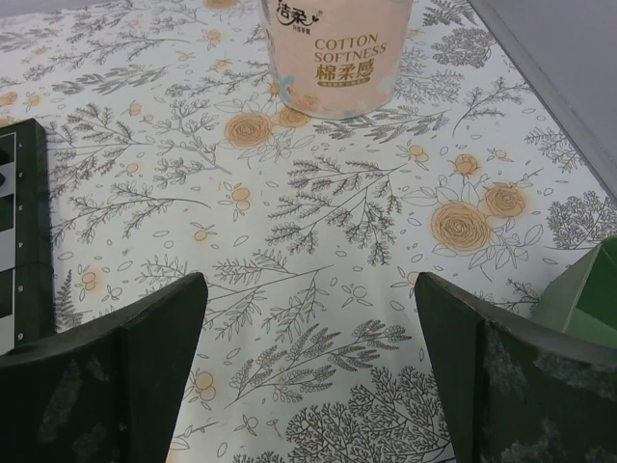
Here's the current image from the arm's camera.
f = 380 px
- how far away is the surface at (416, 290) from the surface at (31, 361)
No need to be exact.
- 128 mm
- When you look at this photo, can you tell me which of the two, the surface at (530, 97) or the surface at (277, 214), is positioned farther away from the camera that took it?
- the surface at (530, 97)
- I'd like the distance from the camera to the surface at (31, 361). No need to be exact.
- 65 mm
